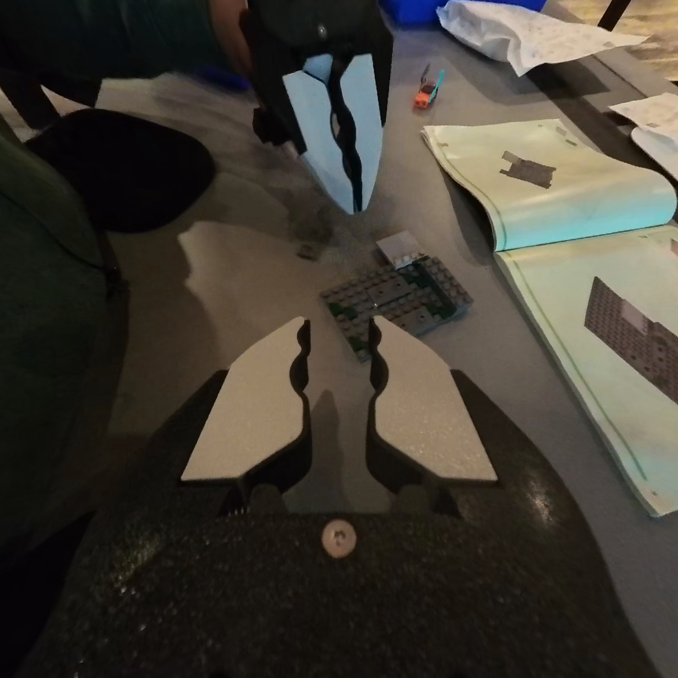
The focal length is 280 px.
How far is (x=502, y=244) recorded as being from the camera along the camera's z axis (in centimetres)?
24.1

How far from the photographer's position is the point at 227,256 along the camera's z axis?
0.240 meters

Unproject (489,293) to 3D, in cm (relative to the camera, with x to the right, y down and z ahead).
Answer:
(12.1, -3.7, 22.9)

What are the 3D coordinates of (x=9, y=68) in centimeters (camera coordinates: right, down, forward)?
(-30.1, -24.7, 25.9)

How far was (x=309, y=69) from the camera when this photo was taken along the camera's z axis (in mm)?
191

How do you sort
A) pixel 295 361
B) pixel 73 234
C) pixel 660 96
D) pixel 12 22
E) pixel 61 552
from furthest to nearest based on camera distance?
pixel 660 96 → pixel 12 22 → pixel 73 234 → pixel 61 552 → pixel 295 361

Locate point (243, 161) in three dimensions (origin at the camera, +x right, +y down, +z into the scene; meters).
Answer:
(-0.100, -0.185, 0.296)

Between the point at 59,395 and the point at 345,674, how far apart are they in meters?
0.206

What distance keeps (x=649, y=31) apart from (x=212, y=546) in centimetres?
421.8

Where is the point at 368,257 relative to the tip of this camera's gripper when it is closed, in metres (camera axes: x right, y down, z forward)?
(0.025, -0.061, 0.099)

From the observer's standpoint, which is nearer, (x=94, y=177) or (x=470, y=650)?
(x=470, y=650)

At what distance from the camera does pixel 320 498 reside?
162 mm

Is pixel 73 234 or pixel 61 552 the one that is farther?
pixel 73 234

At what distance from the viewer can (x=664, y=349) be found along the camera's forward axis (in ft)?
0.680

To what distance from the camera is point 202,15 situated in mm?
210

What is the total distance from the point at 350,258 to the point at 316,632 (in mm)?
230

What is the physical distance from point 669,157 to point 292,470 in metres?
0.501

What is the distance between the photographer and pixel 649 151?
31.6 centimetres

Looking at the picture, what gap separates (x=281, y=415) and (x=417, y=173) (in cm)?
30.6

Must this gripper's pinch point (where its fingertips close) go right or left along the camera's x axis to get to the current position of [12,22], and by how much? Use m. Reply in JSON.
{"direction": "left", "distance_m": 0.256}

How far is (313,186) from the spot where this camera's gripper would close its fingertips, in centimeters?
19.9

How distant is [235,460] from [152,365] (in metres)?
0.165

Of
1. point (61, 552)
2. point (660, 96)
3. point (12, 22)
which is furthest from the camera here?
point (660, 96)

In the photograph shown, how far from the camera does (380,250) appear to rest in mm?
242

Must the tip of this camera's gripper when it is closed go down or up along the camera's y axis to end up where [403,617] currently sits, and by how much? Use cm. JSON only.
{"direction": "down", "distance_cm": 4.9}

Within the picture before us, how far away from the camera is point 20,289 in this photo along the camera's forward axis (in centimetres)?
15.1

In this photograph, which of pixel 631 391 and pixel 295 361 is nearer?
pixel 295 361
